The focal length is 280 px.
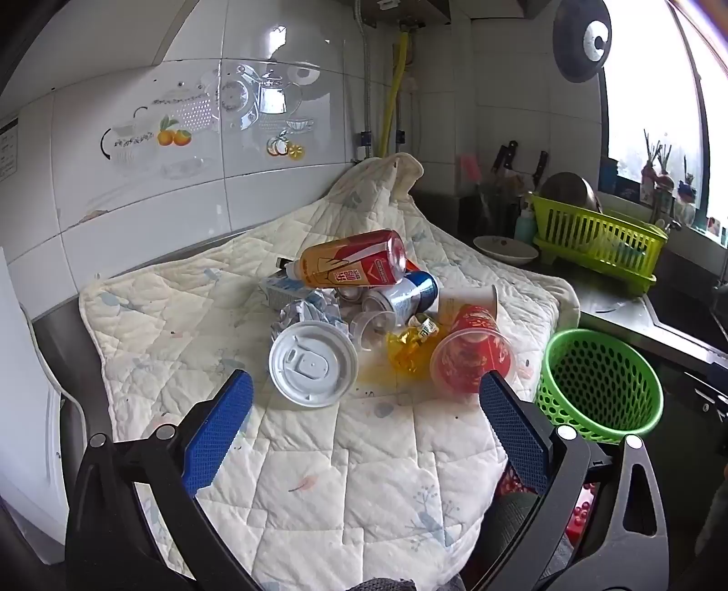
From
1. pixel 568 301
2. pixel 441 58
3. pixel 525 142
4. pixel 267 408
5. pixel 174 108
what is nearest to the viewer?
pixel 267 408

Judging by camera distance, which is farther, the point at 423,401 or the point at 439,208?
the point at 439,208

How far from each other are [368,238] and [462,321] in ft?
0.516

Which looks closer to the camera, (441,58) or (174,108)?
(174,108)

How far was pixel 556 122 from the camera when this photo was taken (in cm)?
67.3

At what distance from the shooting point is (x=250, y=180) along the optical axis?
48.9 centimetres

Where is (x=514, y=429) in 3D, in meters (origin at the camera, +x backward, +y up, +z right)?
(-0.075, -0.045, 0.049)

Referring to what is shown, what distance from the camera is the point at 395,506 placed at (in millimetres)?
178

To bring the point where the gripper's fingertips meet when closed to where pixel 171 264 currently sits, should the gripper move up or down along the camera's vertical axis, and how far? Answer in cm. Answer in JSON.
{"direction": "up", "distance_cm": 8.2}

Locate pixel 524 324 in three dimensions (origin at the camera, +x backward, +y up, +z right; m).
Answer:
(-0.402, -0.049, 0.256)

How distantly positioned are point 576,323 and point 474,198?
55.2 cm

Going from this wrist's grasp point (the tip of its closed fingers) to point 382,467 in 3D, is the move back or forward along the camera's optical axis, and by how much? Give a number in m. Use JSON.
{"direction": "forward", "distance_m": 0.083}

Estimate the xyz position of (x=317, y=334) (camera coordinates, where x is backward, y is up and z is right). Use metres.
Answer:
(-0.318, -0.047, -0.056)

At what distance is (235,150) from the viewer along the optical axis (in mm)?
440

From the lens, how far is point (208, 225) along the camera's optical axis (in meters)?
0.450

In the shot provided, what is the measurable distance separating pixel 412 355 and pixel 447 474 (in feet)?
0.448

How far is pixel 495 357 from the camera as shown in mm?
264

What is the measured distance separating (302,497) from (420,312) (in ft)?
1.003

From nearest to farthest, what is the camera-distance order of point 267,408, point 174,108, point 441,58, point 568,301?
1. point 267,408
2. point 174,108
3. point 568,301
4. point 441,58

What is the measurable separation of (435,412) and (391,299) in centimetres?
15.6

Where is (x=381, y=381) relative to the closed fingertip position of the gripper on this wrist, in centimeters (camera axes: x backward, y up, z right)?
(-18.0, -6.6, 1.8)

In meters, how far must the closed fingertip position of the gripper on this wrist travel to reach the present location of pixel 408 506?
0.149

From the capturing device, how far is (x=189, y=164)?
38.0cm

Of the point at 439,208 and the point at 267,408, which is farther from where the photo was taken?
the point at 439,208

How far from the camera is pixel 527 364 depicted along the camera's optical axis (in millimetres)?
319

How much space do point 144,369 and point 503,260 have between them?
0.747 meters

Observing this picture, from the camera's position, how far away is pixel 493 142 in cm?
86.2
